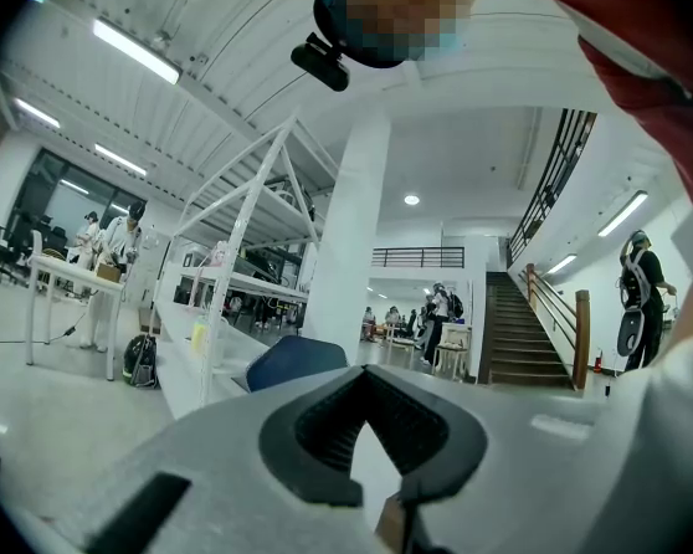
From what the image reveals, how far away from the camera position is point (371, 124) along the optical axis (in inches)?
43.25

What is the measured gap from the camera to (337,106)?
147.8 centimetres

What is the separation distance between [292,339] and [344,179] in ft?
2.929

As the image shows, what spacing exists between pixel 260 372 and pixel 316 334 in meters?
0.322

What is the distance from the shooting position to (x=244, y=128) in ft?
6.027

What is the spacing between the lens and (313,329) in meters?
0.895

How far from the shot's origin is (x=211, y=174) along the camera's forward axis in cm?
302.0

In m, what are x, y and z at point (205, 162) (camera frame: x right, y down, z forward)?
(-2.586, -2.079, 2.656)

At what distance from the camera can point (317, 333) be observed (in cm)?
88.7

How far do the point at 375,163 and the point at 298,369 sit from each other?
1251 millimetres

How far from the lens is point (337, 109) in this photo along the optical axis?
1522mm

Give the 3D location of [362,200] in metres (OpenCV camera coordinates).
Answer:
(0.087, -0.441, 1.030)

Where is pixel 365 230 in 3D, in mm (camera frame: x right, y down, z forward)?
(110, -270, 1056)

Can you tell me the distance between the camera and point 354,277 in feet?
3.231

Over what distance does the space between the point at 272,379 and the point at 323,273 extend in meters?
0.534

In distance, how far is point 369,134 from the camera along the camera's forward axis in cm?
107.8

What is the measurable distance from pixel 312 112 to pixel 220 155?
2.006m
